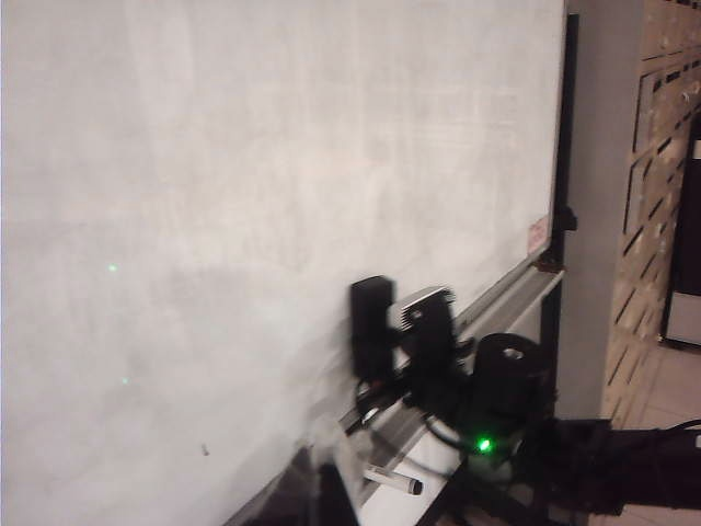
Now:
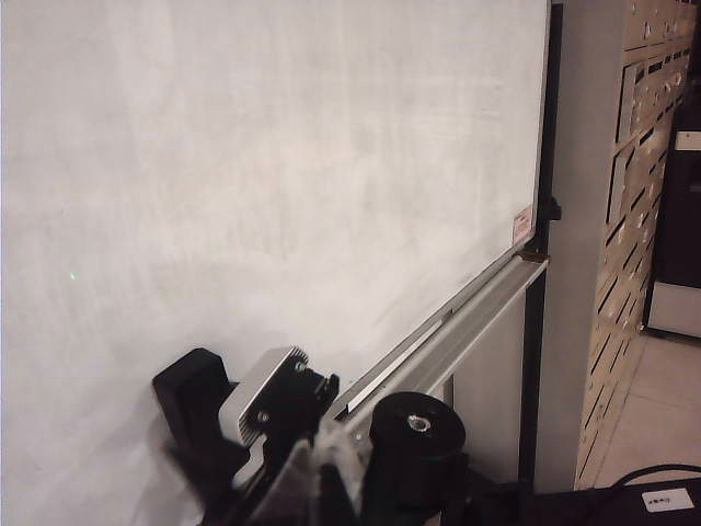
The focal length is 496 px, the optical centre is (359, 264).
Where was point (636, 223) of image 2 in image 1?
[654, 232]
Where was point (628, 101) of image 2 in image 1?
[645, 110]
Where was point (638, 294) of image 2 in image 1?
[656, 304]
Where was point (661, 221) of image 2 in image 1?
[679, 231]
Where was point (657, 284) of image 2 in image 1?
[675, 294]
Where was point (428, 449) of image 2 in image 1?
moved
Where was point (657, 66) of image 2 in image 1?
[675, 75]
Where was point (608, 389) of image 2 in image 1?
[626, 400]
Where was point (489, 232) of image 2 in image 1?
[504, 242]
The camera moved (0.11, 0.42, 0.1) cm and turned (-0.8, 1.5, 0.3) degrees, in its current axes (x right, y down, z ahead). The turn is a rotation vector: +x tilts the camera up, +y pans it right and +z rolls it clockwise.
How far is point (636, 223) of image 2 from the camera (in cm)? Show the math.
Match in image 1: (654, 232)
Lens distortion: small
Corrected for the turn = (654, 232) rotated by (0.8, -1.5, -0.3) degrees = (637, 224)
Shift in x = 637 − 636 = 1 px, too small to triangulate
Depth ≈ 144.1 cm
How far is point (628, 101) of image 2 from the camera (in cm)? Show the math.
Match in image 1: (645, 110)
Lens distortion: small
Corrected for the turn = (645, 110) rotated by (0.8, -1.5, -0.3) degrees = (628, 103)
Shift in y = 103 − 101 = 2 px, too small to triangulate
Depth ≈ 102.4 cm
